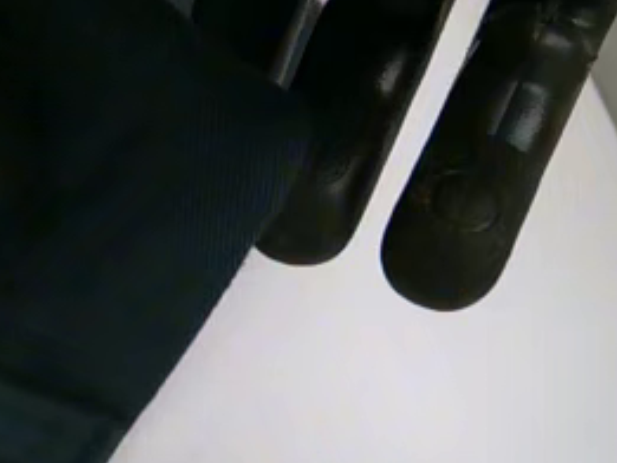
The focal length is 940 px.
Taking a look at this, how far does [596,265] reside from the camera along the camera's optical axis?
0.58m

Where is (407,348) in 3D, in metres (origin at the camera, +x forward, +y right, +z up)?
(0.389, 0.039, -0.048)

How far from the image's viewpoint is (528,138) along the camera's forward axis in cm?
12.1

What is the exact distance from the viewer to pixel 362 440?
0.34m

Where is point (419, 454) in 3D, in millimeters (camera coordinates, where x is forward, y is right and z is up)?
(364, 42, -86)

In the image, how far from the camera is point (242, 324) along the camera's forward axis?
1.038ft

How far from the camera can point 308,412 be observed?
12.75 inches

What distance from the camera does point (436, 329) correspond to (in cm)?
41.3

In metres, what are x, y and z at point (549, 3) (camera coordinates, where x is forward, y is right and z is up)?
(0.122, 0.029, 0.028)

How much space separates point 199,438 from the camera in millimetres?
280

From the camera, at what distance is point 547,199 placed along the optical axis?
1.845ft

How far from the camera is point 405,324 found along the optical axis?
0.40 m
